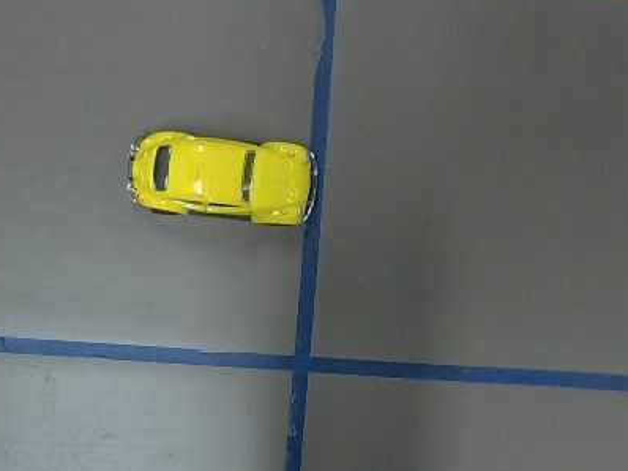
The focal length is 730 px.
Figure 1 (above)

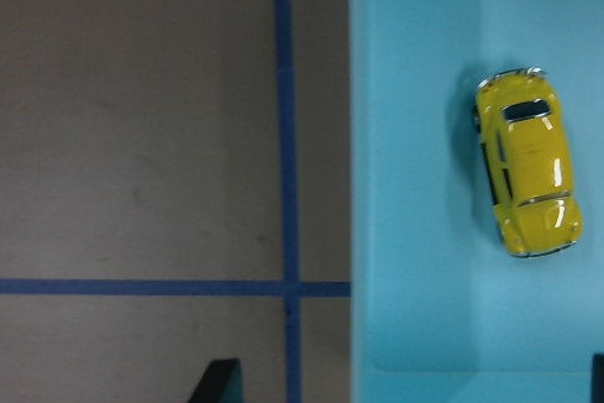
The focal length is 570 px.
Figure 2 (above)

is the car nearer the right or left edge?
right
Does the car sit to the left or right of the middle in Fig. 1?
left
